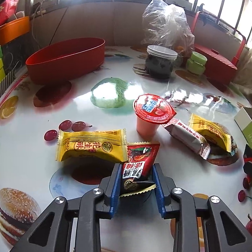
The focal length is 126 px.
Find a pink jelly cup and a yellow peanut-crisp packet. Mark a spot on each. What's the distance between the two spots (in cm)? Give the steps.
Pink jelly cup: at (148, 120), depth ≈ 12.2 cm
Yellow peanut-crisp packet: at (91, 145), depth ≈ 12.1 cm
Difference in the image plane ≈ 6.3 cm
Depth difference = 12.2 - 12.1 = 0.1 cm
Straight-line distance = √(difference in the image plane² + depth difference²) = √(6.3² + 0.1²) = 6.3 cm
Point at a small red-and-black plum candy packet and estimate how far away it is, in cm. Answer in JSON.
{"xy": [138, 167], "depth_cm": 11.0}
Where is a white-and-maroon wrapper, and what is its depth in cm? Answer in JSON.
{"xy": [187, 135], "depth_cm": 14.9}
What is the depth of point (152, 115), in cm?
12.7
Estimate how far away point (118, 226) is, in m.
0.096
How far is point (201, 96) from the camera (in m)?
0.240
